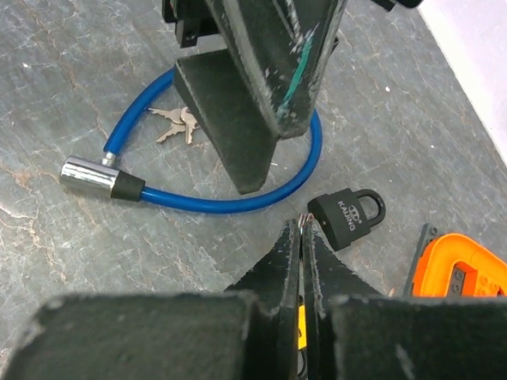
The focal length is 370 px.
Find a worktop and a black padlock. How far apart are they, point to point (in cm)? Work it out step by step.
Worktop: pixel (22, 90), depth ≈ 31.6 cm
Black padlock: pixel (346, 219), depth ≈ 36.9 cm
Gap in the image plane ≈ 30.6 cm
Depth gap = 36.9 − 31.6 = 5.3 cm
Distance = √(gap in the image plane² + depth gap²) = √(30.6² + 5.3²) = 31.1 cm
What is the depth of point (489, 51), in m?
0.557
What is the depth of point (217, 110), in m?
0.179
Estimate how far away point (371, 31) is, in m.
0.531
